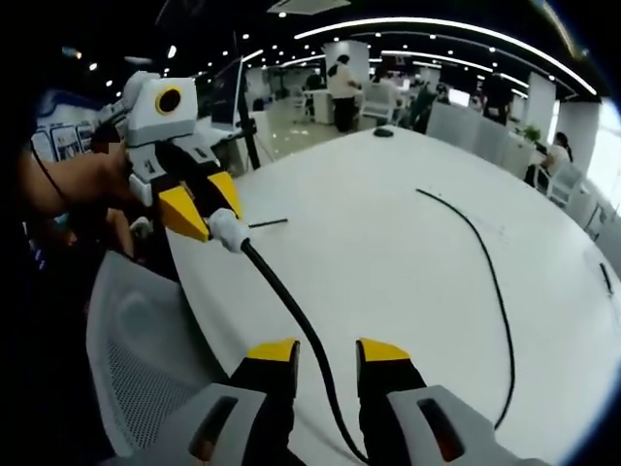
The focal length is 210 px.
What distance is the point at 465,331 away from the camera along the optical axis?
0.746ft

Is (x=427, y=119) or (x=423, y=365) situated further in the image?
(x=427, y=119)

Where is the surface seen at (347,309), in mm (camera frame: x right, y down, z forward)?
(40, 95, 279)

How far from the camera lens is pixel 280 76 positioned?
14.140ft

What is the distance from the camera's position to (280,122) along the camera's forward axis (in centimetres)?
414.9

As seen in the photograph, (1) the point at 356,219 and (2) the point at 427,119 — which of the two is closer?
(1) the point at 356,219

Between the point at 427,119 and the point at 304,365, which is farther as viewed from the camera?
the point at 427,119

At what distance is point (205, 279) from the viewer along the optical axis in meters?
0.326

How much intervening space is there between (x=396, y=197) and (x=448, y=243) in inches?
6.89

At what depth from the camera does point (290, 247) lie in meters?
0.371

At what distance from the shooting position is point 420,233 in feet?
1.237

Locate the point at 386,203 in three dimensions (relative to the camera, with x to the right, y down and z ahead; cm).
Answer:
(15.5, -8.9, 45.3)

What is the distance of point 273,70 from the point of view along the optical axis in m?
4.131

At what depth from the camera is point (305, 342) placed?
24.7 centimetres

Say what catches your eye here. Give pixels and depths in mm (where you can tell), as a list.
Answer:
- cable (295,308)
- gland (227,231): 116 mm

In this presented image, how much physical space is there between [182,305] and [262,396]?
1.077ft

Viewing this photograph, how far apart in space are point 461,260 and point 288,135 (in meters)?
3.852

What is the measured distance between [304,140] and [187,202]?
349.5 cm
